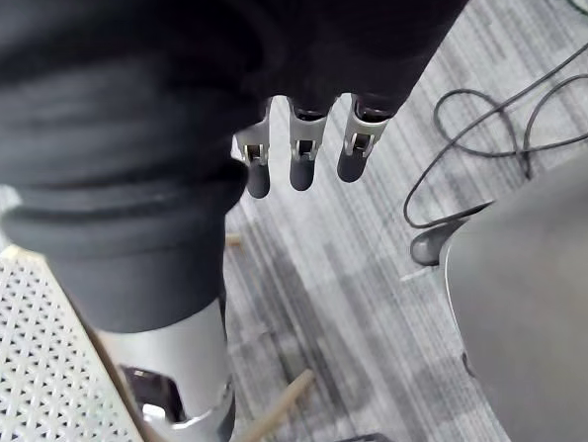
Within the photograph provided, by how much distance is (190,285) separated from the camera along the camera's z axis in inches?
2.18

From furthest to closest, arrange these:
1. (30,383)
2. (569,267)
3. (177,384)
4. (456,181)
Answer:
(456,181)
(30,383)
(569,267)
(177,384)

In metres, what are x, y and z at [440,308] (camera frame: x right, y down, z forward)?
(0.260, 0.155, 0.528)

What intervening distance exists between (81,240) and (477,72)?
640 mm

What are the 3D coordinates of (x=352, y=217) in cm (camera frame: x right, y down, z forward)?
(11.5, -0.7, 58.9)

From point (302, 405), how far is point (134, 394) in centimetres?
65.3

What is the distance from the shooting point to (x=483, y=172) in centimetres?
50.8

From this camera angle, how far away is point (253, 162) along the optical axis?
151 mm

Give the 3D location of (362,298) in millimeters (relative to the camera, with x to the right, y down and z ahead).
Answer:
(133, 151, 578)

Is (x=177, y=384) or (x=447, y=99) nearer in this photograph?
(x=177, y=384)

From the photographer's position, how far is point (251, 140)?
0.136 meters

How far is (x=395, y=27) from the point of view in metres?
0.061

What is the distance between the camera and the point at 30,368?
0.241 metres

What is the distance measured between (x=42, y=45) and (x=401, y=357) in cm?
62.6

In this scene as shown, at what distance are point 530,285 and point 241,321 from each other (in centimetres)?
59.7

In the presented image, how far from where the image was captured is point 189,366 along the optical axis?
61 mm

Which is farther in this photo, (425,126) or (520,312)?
(425,126)

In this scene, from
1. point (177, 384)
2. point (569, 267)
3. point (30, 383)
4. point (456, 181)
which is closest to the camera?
point (177, 384)

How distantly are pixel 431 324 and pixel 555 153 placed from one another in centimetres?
34.4

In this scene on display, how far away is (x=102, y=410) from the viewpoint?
258 mm

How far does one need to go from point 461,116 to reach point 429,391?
1.611 ft

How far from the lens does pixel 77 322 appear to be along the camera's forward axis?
291 millimetres

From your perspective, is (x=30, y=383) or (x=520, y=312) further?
(x=30, y=383)
